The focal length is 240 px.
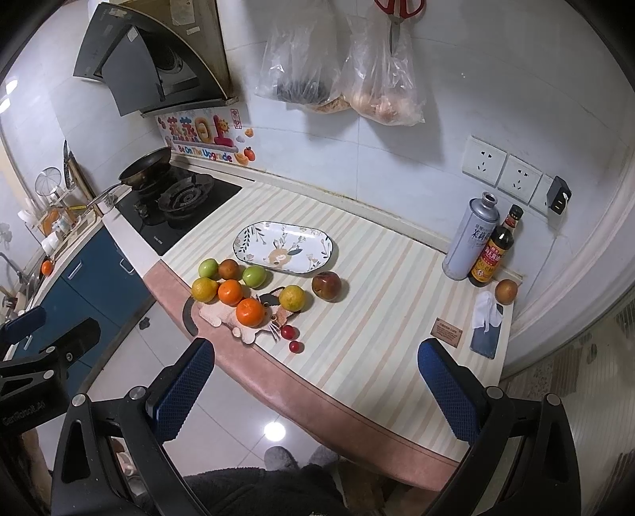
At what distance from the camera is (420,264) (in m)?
0.619

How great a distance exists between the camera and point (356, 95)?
0.372 metres

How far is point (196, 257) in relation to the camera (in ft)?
2.248

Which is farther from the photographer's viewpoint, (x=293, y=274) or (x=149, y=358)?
(x=149, y=358)

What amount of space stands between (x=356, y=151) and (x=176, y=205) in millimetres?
701

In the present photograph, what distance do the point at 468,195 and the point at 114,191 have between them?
5.380 ft

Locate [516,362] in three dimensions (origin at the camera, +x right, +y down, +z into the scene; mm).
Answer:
(613, 282, 524)

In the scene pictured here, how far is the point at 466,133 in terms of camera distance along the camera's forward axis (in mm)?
385

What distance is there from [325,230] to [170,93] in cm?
82.0

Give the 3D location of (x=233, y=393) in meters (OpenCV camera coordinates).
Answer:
(-0.442, 0.664, 1.150)

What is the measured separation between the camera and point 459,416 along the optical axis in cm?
6.7

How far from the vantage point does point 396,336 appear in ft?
1.660

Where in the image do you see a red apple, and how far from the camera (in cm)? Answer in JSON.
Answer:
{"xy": [326, 285], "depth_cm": 53.4}

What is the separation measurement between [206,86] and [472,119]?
728 mm

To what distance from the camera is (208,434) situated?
1002 millimetres

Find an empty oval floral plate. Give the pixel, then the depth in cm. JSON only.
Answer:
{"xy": [284, 247], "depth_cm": 67.3}

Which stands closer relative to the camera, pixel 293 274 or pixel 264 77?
pixel 264 77

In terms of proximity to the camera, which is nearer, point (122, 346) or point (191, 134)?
point (191, 134)

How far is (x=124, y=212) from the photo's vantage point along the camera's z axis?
0.906 meters

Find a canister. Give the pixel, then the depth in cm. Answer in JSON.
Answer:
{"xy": [470, 238], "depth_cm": 47.1}
